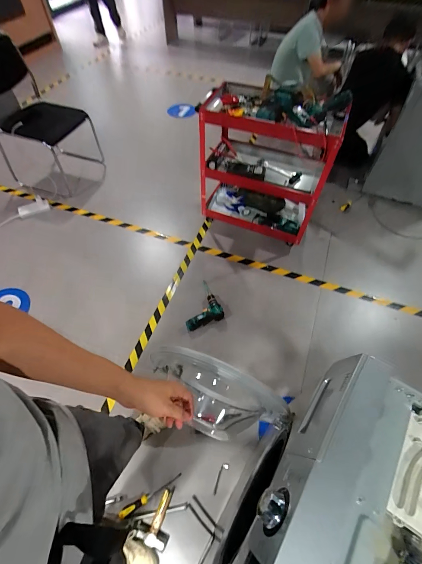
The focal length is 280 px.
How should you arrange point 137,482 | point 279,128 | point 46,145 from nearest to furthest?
point 137,482 < point 279,128 < point 46,145

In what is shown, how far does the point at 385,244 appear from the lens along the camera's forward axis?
174.1cm

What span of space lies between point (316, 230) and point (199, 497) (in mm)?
1514

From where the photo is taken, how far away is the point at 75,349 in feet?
1.318

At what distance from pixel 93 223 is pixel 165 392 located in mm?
1716

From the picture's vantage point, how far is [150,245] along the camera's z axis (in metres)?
1.836

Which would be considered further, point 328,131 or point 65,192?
point 65,192

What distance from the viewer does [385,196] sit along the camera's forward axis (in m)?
1.894

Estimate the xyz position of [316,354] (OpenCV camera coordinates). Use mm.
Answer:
(510, 353, 1337)

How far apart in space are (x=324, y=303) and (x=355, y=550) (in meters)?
1.219

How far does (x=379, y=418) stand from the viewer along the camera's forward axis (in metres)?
0.462

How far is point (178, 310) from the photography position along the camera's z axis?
57.85 inches

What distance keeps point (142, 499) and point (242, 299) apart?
3.121 ft

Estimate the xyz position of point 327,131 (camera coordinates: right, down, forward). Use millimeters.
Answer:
(551, -706, 1302)

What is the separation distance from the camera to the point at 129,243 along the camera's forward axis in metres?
1.884

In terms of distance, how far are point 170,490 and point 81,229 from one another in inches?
64.02

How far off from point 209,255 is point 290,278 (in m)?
0.491

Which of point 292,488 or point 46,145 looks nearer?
point 292,488

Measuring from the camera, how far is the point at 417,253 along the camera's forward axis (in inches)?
66.15

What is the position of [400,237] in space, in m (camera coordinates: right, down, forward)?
(1.222, -0.286, 1.779)

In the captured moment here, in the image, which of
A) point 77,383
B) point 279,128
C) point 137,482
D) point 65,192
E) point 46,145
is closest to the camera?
point 77,383

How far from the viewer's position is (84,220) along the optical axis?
74.30 inches

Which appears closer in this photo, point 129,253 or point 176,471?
point 176,471
